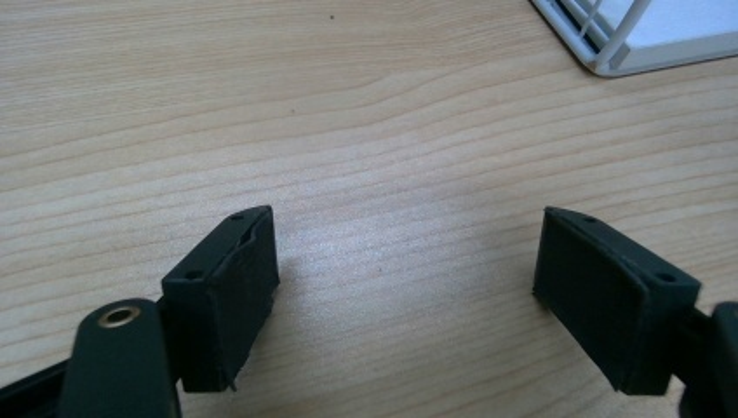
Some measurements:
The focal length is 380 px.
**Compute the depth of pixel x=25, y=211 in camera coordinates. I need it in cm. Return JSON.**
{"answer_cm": 11.5}

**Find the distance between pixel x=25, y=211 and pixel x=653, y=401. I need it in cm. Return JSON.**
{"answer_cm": 17.4}

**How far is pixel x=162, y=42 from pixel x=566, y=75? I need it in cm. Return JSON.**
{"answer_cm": 16.1}

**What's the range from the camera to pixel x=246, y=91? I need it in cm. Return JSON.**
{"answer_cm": 14.0}

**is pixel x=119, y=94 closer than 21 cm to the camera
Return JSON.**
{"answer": true}

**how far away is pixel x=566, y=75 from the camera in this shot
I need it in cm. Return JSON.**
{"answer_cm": 14.4}

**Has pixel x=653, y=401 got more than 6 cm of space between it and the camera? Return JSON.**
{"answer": true}

